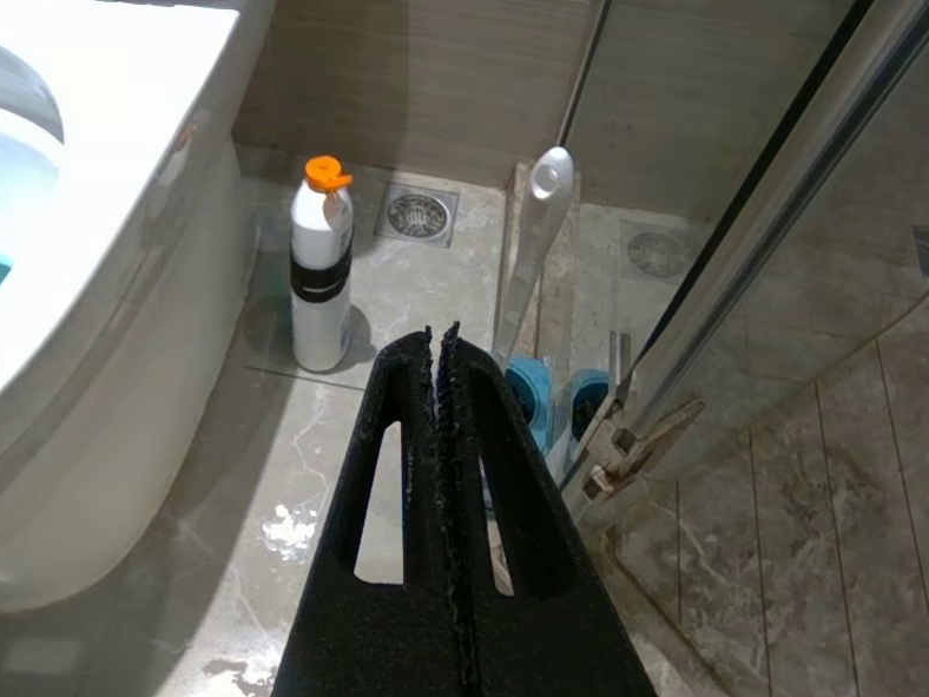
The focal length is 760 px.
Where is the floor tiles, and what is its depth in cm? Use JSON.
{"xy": [259, 468], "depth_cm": 80.5}
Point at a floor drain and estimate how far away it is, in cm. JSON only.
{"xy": [416, 215], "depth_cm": 101.3}
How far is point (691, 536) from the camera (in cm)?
77.9
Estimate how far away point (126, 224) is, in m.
0.442
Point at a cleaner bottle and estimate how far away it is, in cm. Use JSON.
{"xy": [321, 281], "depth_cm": 73.5}
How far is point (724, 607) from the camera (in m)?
0.732
